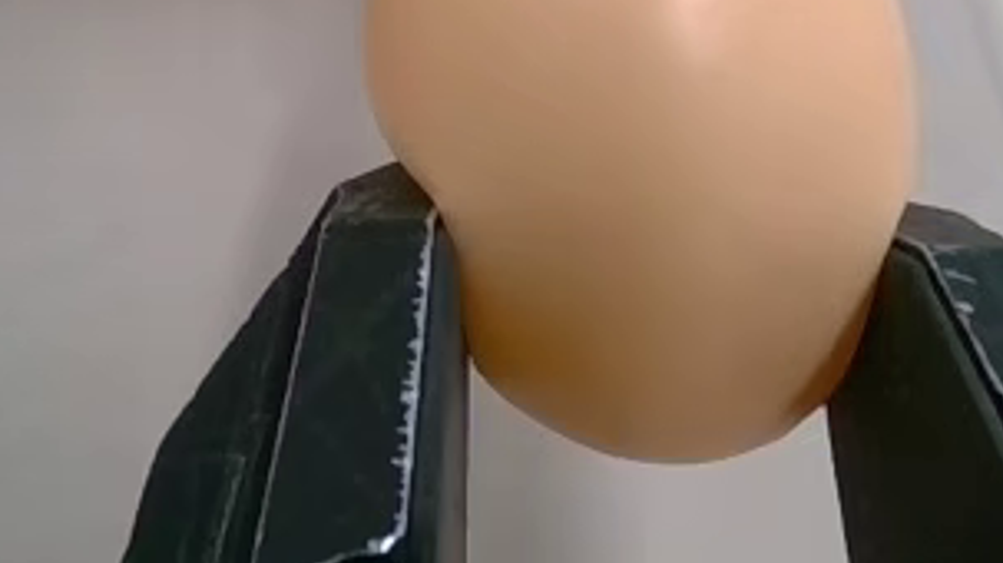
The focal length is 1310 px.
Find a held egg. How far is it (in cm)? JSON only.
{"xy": [643, 147], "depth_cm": 7.7}
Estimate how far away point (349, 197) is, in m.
0.083
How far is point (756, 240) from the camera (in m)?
0.078
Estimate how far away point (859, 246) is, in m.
0.080
